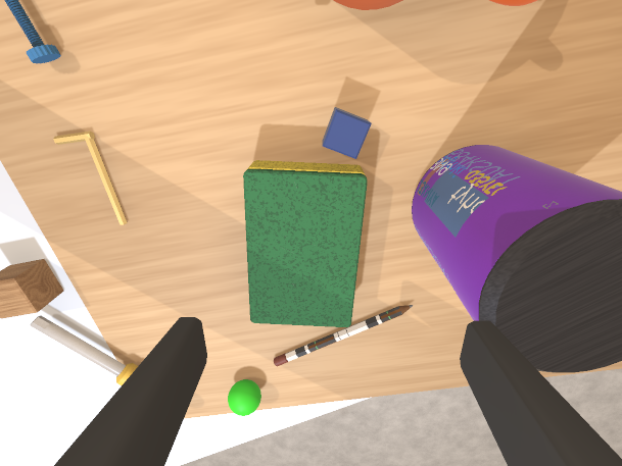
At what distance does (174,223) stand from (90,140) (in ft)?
0.225

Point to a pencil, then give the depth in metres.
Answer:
(341, 334), 0.256 metres

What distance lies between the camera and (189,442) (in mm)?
326

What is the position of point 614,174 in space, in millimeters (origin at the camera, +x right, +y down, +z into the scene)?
(188, -36, 207)

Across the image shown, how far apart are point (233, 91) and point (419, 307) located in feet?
0.643

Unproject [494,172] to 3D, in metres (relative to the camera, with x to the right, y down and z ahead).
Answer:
(0.083, -0.027, 0.152)

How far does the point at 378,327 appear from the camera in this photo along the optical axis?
260 millimetres

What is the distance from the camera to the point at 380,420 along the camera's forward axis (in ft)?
4.448

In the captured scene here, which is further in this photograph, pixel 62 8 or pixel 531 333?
pixel 62 8

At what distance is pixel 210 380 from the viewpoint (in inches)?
11.38

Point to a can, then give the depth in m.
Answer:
[536,254], 0.109 m

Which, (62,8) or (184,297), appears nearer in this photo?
(62,8)

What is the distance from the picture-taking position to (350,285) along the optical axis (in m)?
0.211

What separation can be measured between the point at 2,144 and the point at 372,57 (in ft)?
0.756

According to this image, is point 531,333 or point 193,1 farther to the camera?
point 193,1

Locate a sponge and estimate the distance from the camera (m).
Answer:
(303, 241), 0.199 m

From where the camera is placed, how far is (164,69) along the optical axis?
0.622 feet

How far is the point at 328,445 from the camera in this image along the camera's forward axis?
142.8cm

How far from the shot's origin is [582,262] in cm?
11.0

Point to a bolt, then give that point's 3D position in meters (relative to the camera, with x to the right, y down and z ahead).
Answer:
[27,24], at (-0.146, -0.107, 0.175)

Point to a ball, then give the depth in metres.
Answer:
(244,397), 0.265 metres

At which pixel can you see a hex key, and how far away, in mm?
[99,165], 209 mm

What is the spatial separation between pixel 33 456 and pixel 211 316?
10.95 inches
